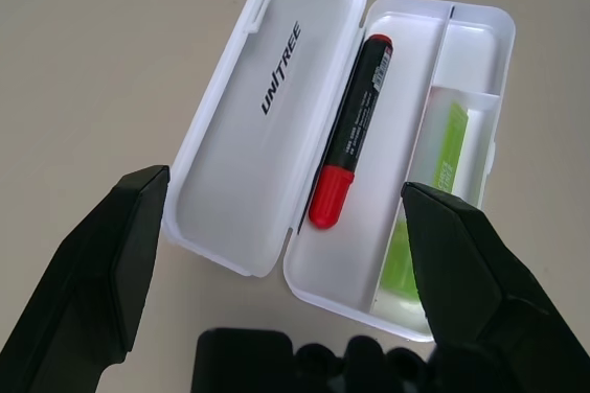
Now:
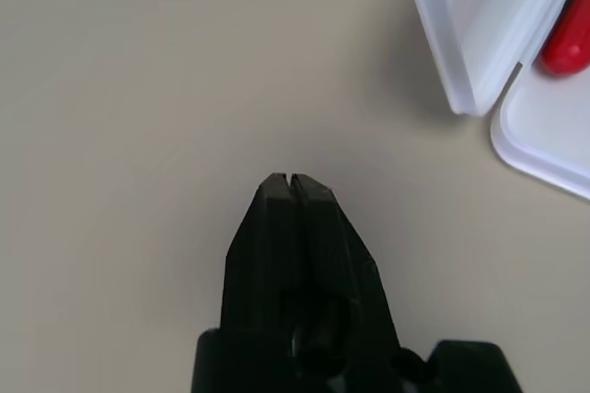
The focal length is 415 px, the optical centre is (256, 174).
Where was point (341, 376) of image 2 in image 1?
on the gripper
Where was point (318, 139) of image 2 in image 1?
[166, 293]
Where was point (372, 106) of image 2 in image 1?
[203, 262]
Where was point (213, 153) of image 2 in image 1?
hidden
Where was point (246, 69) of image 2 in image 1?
hidden
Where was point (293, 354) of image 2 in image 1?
on the gripper
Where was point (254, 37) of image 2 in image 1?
hidden
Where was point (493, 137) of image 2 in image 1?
[285, 278]
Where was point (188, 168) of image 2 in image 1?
hidden
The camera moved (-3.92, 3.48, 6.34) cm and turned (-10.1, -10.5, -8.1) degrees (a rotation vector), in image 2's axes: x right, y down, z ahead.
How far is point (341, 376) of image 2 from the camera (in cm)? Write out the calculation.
In image 1: it moves with the camera, so can't triangulate
Estimated depth: about 5.7 cm
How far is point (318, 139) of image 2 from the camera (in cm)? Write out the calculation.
In image 1: (166, 293)
Lens distortion: small
With the camera's turn undone = (166, 293) rotated by (10.1, 10.5, 8.1) degrees = (235, 207)
Shift in x = 235 - 318 = -83 px
Pixels from centre = 235 - 256 = -21 px
Depth = (focal length * move right - pixels from centre * move ahead) / shift = (415 * (-3.92) - (-21) * 6.34) / (-83) = (-1626.8 - (-133.14)) / (-83) = -1493.66 / (-83) = 18.0 cm
